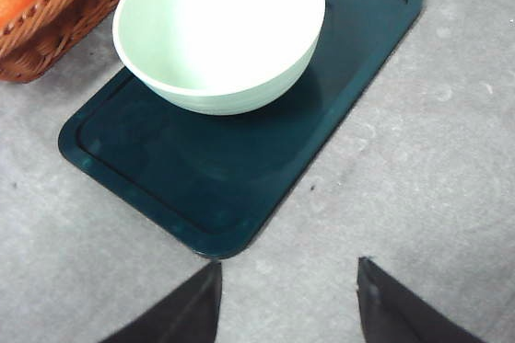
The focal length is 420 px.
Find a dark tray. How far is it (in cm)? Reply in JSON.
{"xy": [262, 165], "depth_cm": 27.7}
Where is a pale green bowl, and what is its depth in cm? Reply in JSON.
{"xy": [220, 27], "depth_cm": 31.6}
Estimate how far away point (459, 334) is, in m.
0.082
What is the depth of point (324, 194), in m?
0.268
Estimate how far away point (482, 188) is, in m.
0.262
